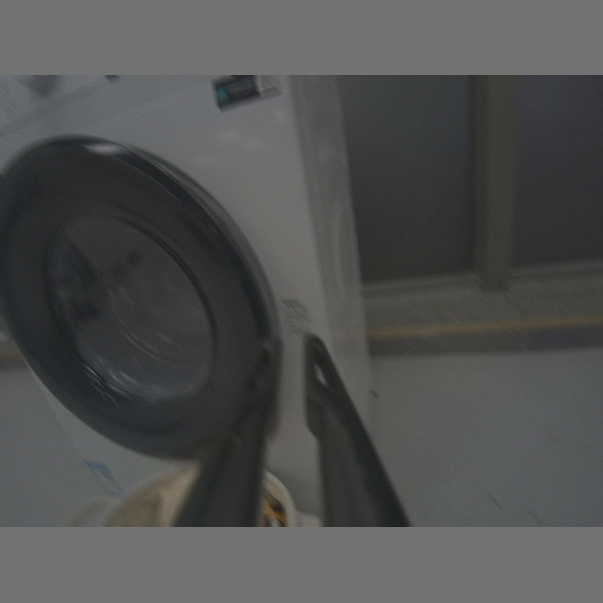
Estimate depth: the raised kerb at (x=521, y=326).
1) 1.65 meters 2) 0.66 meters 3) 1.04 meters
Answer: 3
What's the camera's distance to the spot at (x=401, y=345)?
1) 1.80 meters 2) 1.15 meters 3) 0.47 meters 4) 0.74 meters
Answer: 2
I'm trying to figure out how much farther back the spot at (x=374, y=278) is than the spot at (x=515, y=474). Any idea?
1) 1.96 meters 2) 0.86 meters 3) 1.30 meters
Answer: 2
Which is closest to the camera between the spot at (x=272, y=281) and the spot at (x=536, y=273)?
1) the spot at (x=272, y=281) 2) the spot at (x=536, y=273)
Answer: 1
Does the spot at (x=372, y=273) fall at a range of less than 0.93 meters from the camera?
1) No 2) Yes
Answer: 1
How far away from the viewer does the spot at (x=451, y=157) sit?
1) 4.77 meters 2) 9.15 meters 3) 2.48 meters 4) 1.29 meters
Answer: 4
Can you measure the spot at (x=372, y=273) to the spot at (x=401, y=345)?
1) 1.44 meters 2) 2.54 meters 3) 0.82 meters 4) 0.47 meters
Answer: 4
